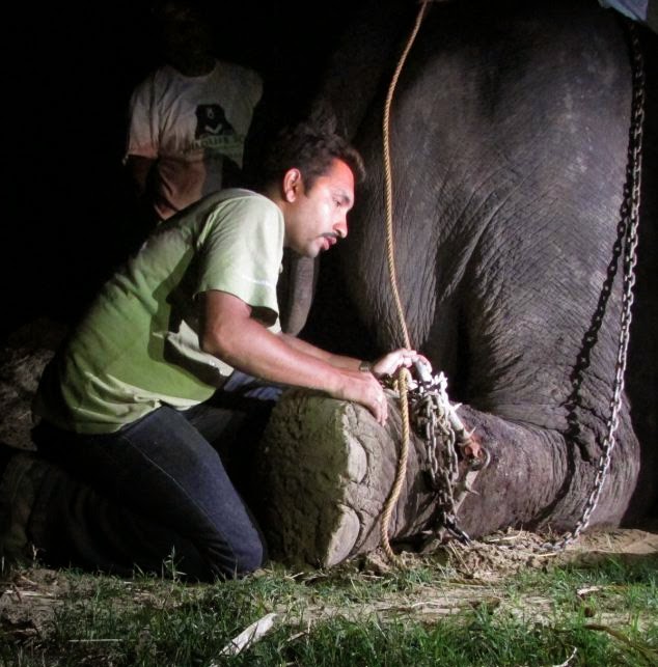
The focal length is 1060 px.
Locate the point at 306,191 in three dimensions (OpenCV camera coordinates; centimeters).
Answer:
(-7, -48, 355)

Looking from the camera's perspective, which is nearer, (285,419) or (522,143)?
(285,419)

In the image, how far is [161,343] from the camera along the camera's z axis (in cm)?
339

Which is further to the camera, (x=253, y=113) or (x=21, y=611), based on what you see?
(x=253, y=113)

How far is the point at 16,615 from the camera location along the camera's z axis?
2.75 m

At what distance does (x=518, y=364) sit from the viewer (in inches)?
165

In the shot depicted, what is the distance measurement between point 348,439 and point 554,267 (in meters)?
1.52

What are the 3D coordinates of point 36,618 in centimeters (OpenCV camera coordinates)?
(-75, 73, 271)

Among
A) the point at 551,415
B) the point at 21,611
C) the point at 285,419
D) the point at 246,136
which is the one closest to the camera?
the point at 21,611

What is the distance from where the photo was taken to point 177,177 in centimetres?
514

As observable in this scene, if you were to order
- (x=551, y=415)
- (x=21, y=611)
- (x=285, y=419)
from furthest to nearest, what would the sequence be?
(x=551, y=415) → (x=285, y=419) → (x=21, y=611)

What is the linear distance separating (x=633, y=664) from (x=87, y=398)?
1852 millimetres

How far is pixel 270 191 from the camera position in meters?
3.61

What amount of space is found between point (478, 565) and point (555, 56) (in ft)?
7.24

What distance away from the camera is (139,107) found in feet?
17.1

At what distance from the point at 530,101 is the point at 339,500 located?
2.09 m

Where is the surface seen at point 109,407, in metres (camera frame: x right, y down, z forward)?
(-0.70, 0.23, 3.36)

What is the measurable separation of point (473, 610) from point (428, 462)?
0.70 m

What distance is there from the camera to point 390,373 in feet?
11.7

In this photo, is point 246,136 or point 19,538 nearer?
point 19,538

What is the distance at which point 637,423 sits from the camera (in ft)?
14.2

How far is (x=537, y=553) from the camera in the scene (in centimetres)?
362

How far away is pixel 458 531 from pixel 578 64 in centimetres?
214
